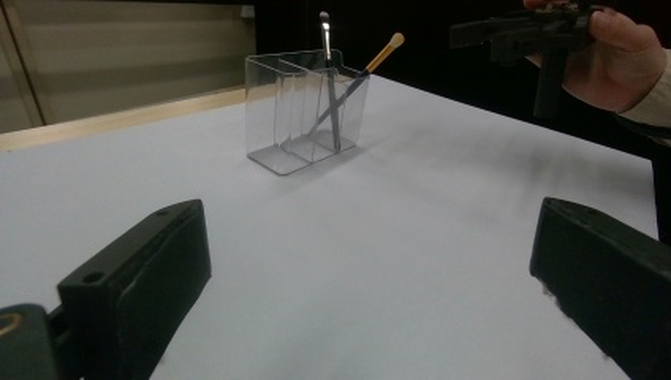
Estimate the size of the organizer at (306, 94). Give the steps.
Actual size ≈ 12.5 cm
Opposite edges: (307, 51), (307, 165)
Size in the image = 165 − 51 = 114 px
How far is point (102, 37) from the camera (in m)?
1.26
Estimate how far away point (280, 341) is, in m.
0.19
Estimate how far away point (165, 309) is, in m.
0.07
